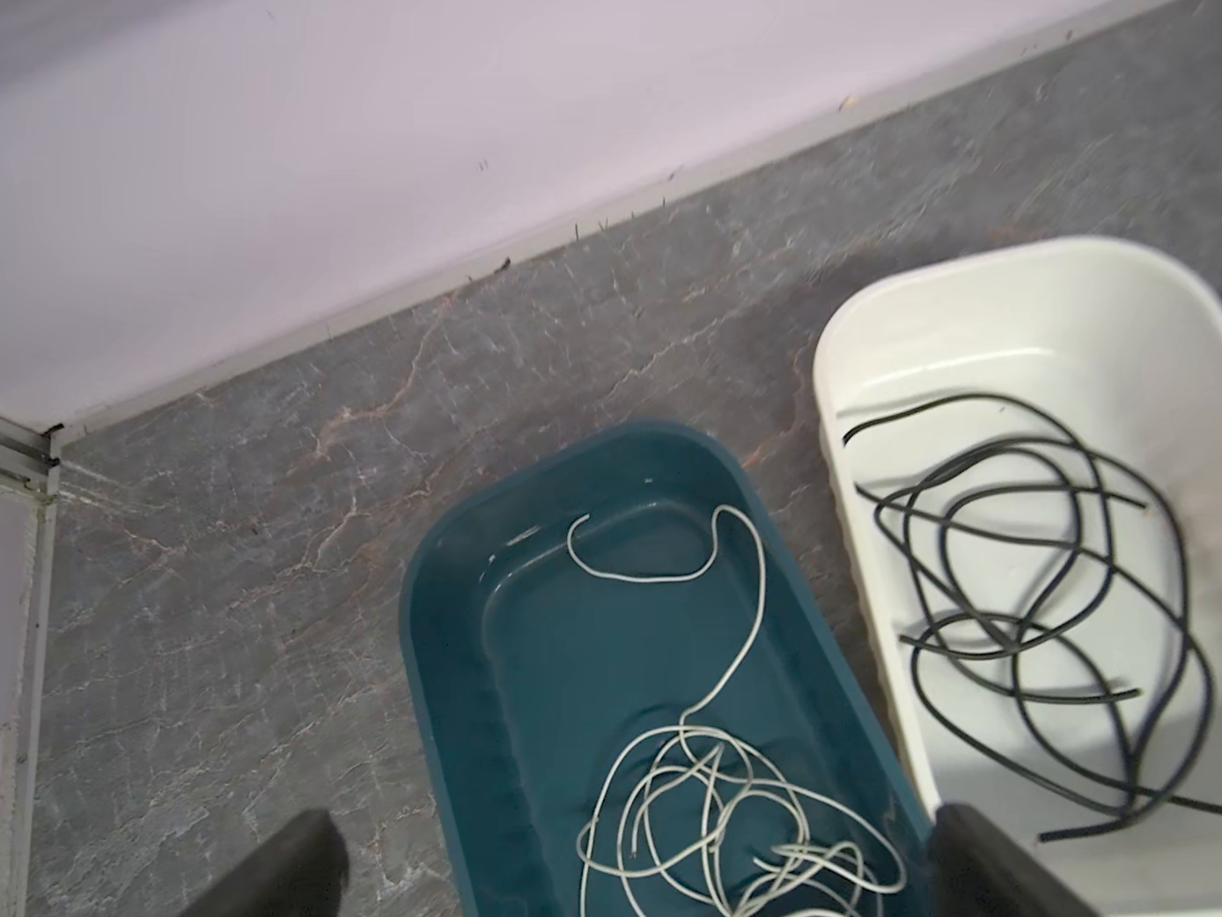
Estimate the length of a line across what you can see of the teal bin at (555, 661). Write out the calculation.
True size ≈ 16.7 cm
Edge pixels: (441, 814), (871, 712)
Apparent size = √((871 - 441)² + (814 - 712)²) = 442 px
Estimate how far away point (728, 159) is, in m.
0.407
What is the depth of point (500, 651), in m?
0.311
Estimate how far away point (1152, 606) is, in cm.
26.6
